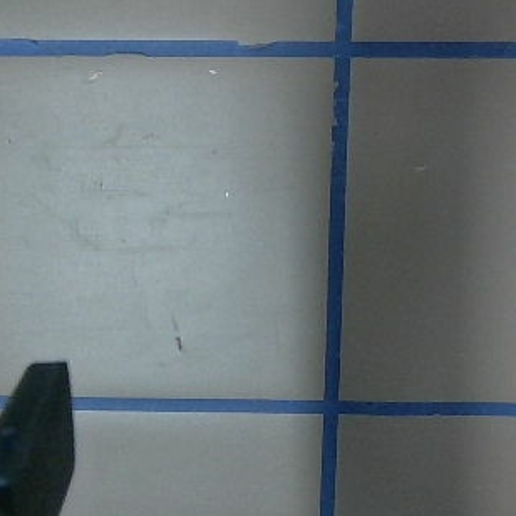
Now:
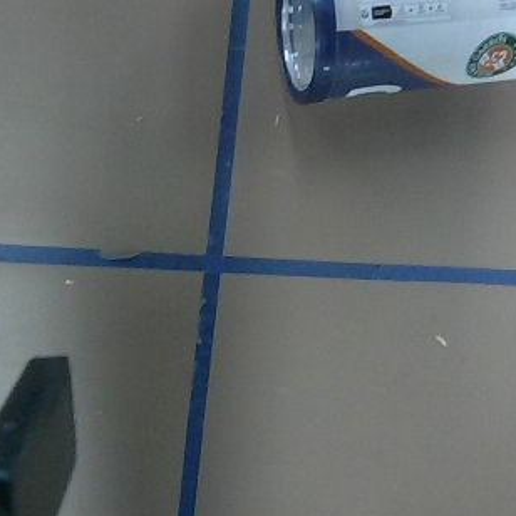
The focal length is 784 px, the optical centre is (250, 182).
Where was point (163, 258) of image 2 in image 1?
[295, 46]
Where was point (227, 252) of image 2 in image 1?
[355, 37]
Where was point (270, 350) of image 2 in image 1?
[403, 131]
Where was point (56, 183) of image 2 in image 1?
out of view
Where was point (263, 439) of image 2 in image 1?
[401, 216]
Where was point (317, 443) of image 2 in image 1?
[455, 220]
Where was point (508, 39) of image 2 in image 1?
out of view
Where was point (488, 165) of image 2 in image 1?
out of view
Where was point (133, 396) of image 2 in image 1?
[277, 175]
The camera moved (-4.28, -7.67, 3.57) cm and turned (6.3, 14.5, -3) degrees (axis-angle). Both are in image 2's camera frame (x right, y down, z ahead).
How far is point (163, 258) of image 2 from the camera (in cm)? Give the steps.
In image 1: (295, 46)
Lens distortion: small
With the camera's turn undone = (295, 46) rotated by (-6.3, -14.5, 3) degrees = (100, 130)
Shift in y = 130 - 258 = -128 px
Pixels from centre = 130 - 182 = -52 px
Depth = (focal length · move down - pixels from centre · move ahead) / shift = (784 · (-7.67) - (-52) · 3.57) / (-128) = (-6013.28 - (-185.64)) / (-128) = -5827.64 / (-128) = 45.5 cm
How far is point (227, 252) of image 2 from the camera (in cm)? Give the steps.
In image 1: (355, 37)
Lens distortion: small
With the camera's turn undone = (355, 37) rotated by (-6.3, -14.5, 3) degrees = (160, 126)
Shift in y = 126 - 252 = -126 px
Pixels from centre = 126 - 182 = -56 px
Depth = (focal length · move down - pixels from centre · move ahead) / shift = (784 · (-7.67) - (-56) · 3.57) / (-126) = (-6013.28 - (-199.92)) / (-126) = -5813.36 / (-126) = 46.1 cm
